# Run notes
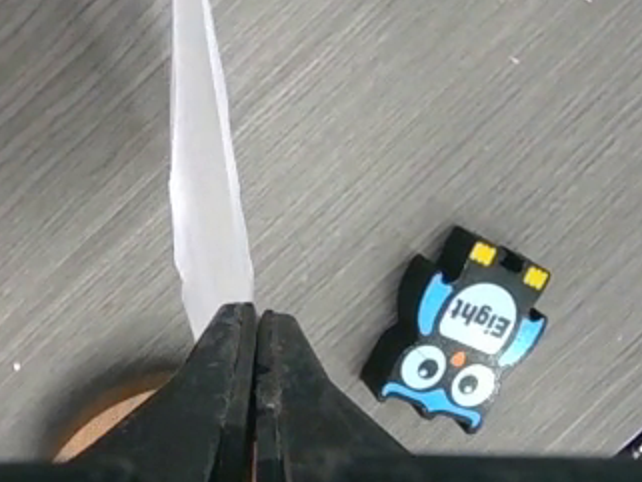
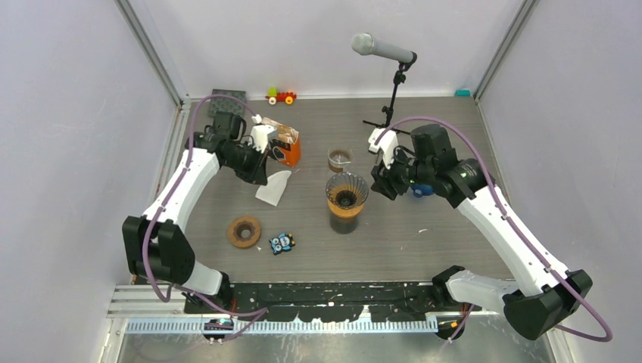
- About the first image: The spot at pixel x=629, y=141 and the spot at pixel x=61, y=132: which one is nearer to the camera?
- The spot at pixel x=61, y=132.
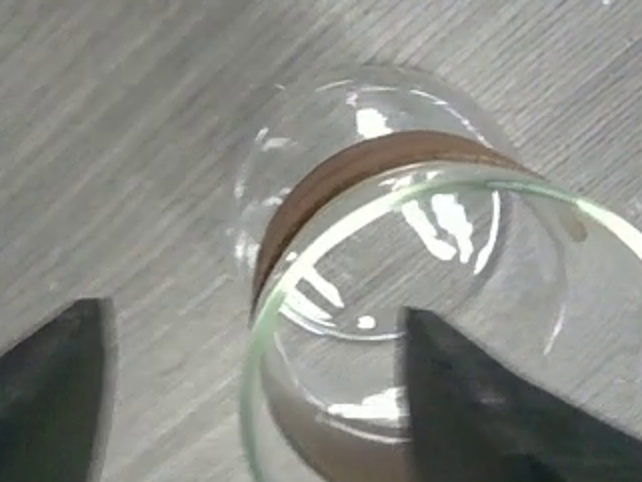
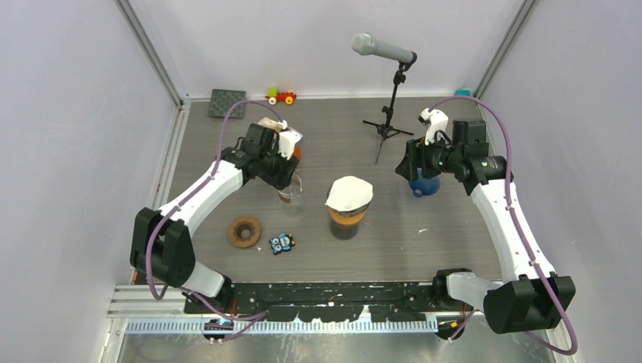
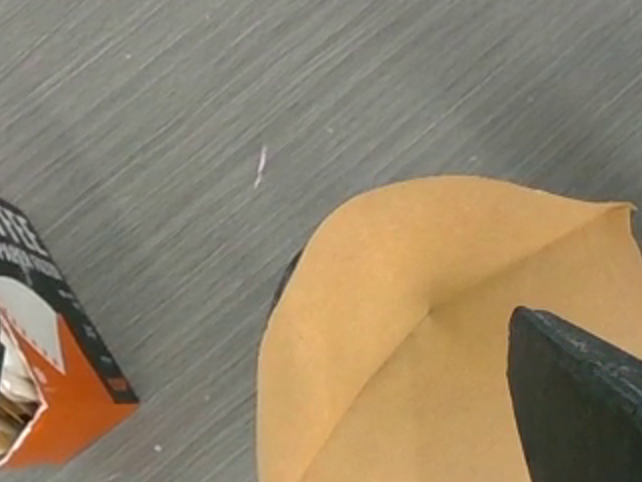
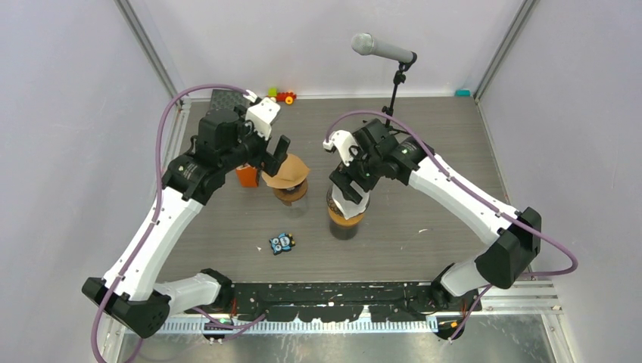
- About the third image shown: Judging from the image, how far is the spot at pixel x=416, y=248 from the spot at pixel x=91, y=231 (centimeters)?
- About 10.0cm.
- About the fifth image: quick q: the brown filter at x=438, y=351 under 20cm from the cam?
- No.
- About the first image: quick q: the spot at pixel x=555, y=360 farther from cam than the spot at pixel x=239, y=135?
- Yes.
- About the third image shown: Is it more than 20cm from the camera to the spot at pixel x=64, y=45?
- Yes.
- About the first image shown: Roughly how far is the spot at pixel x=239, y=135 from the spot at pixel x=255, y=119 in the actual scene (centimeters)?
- About 0.8cm.
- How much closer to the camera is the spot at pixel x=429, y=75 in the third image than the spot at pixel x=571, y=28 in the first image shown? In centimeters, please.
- 6.2cm.
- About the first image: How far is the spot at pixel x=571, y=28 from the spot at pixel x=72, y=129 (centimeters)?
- About 18.0cm.
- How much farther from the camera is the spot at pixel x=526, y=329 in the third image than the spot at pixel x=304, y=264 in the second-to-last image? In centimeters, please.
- 6.3cm.
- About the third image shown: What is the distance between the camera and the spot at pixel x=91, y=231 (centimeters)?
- About 25.9cm.
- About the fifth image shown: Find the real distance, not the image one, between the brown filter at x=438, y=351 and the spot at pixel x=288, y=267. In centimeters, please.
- About 18.8cm.
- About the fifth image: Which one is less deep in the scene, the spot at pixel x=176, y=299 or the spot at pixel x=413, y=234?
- The spot at pixel x=413, y=234.
